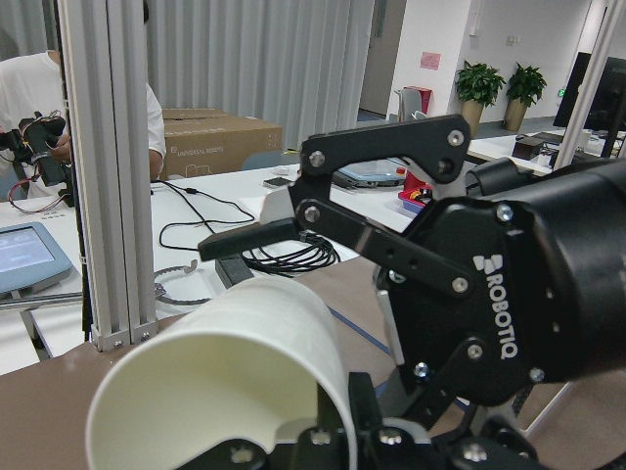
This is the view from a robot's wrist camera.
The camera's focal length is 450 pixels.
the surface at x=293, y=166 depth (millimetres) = 1507
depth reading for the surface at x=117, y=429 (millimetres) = 144
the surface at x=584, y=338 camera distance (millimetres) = 145
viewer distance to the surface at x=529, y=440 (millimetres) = 463
